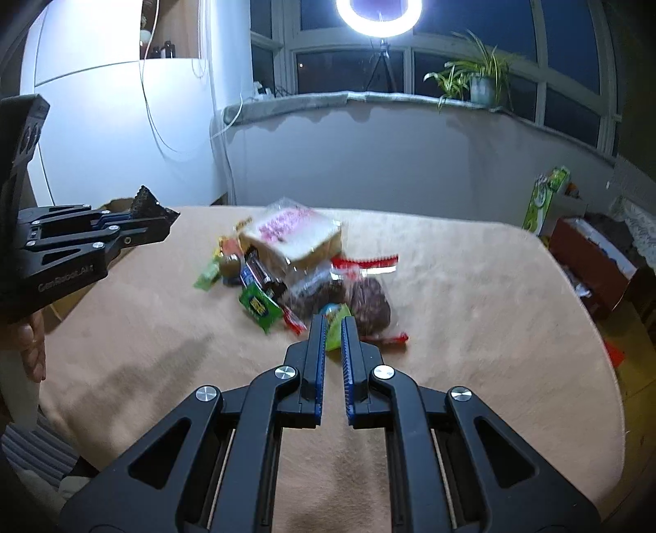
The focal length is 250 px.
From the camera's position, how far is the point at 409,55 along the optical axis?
1.012 m

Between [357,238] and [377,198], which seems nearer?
[357,238]

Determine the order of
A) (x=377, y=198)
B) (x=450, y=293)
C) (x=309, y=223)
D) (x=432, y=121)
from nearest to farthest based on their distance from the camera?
(x=450, y=293), (x=309, y=223), (x=432, y=121), (x=377, y=198)

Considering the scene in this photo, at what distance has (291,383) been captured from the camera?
0.073 meters

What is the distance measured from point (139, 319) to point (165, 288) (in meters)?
0.053

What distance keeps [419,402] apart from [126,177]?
2.228 feet

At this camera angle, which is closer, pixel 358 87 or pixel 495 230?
pixel 495 230

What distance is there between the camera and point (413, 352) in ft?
0.603

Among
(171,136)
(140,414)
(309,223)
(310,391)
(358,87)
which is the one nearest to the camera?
(310,391)

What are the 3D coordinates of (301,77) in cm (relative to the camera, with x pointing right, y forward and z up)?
(-16.2, 123.5, 109.5)

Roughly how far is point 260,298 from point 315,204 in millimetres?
667

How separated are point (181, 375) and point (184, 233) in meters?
0.263

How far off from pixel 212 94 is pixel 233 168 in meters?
0.294

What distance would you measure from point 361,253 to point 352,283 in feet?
0.327

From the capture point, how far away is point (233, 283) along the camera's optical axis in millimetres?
261

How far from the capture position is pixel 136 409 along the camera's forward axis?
0.132 m

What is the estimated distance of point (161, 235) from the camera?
15.9cm

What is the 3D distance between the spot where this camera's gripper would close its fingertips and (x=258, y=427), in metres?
0.080

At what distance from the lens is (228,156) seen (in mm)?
799

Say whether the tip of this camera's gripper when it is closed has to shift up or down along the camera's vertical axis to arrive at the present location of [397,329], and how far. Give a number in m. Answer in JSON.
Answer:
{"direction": "down", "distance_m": 0.023}

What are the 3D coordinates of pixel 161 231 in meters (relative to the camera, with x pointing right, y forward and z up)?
(-0.124, 0.158, 0.021)

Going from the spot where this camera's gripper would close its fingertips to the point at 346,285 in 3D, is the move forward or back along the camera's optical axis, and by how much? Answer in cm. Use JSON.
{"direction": "forward", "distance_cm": 8.4}

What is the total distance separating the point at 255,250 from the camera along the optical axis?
26.7cm

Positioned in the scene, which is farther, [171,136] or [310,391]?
[171,136]

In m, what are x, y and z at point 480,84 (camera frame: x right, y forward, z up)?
(0.444, 0.507, 0.513)

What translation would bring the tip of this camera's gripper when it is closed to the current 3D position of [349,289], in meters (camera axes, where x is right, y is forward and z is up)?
(0.017, 0.081, 0.011)

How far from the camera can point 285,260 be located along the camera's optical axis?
0.245 m
